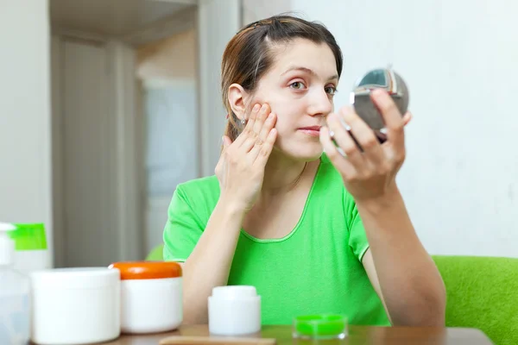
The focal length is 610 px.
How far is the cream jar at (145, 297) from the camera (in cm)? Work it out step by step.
Edges: (108, 267), (181, 267)
Actual size ≈ 7.7 cm
Size in the image = 181 - 108 = 73 px
Distance from the camera = focal length × actual size / size in the image = 610 × 7.7 / 73 = 64.3 cm
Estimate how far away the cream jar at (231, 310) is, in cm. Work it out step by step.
Edges: (207, 310), (260, 310)
Actual size ≈ 5.4 cm
Size in the image = 260 - 207 = 53 px
Distance from the camera = focal length × actual size / size in the image = 610 × 5.4 / 53 = 62.2 cm
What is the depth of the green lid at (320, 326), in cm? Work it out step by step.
Edges: (293, 326), (348, 326)
Actual size ≈ 5.3 cm
Size in the image = 348 - 293 = 55 px
Distance from the camera = focal length × actual size / size in the image = 610 × 5.3 / 55 = 58.8 cm
